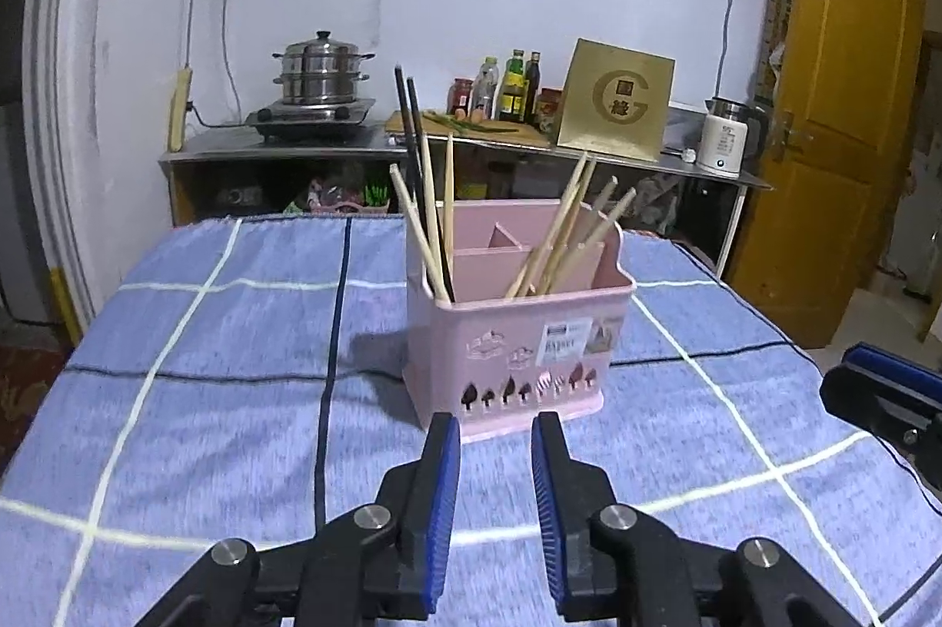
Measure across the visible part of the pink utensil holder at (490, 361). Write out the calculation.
True span ≈ 17.4 cm
Edges: (516, 430), (522, 200)
Apparent span = √((522 - 516)² + (430 - 200)²) = 230 px
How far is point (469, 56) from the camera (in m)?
1.464
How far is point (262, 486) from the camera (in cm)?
25.5
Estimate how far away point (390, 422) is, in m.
0.322
